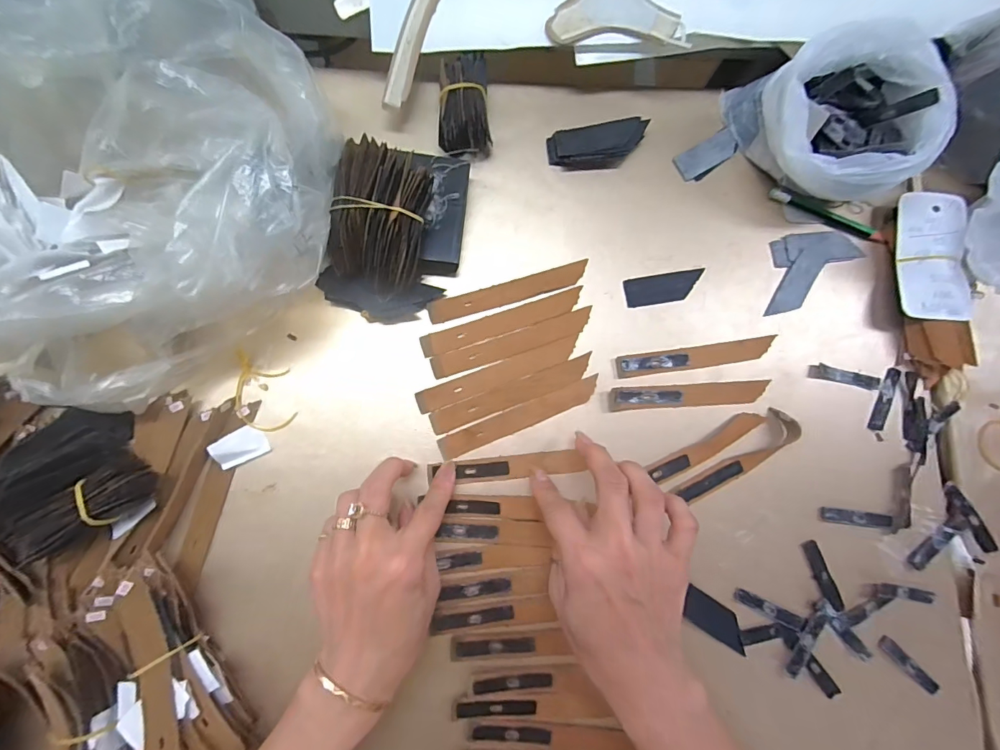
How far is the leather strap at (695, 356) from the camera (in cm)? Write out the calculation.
Opposite edges: (614, 369), (769, 347)
Physical size ≈ 12.0 cm
Size in pixels = √((769 - 614)² + (369 - 347)²) = 157 px
Focal length ≈ 450 px
Distance from the camera = focal length · physical size / size in pixels = 450 · 12.0 / 157 = 34.4 cm
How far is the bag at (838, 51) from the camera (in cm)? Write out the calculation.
Opposite edges: (759, 110), (957, 110)
Physical size ≈ 14.8 cm
Size in pixels = 957 - 759 = 198 px
Distance from the camera = focal length · physical size / size in pixels = 450 · 14.8 / 198 = 33.6 cm
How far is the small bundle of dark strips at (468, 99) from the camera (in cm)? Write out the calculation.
Opposite edges: (465, 53), (465, 154)
Physical size ≈ 7.6 cm
Size in pixels = 154 - 53 = 101 px
Distance from the camera = focal length · physical size / size in pixels = 450 · 7.6 / 101 = 33.9 cm
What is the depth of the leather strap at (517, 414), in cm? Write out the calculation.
Opposite edges: (439, 451), (595, 387)
Physical size ≈ 12.3 cm
Size in pixels = √((595 - 439)² + (451 - 387)²) = 169 px
Distance from the camera = focal length · physical size / size in pixels = 450 · 12.3 / 169 = 32.8 cm
